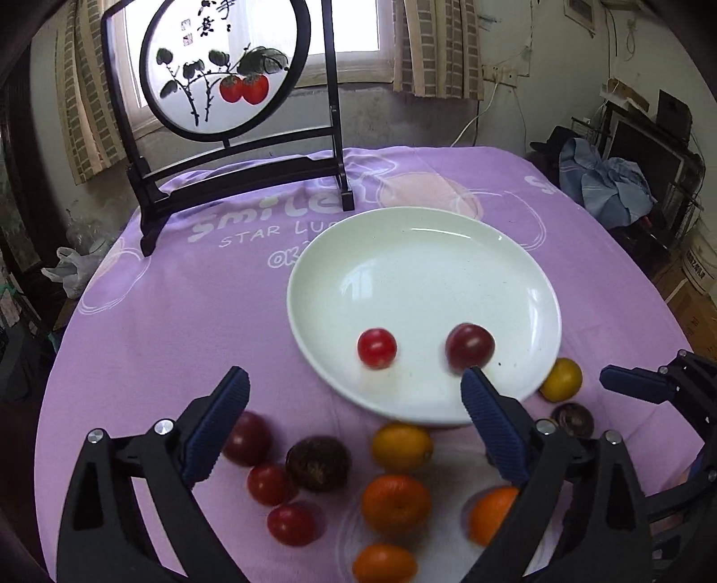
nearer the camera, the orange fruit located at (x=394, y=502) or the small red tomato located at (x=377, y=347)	orange fruit
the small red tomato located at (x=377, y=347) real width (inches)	1
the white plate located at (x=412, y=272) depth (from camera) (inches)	11
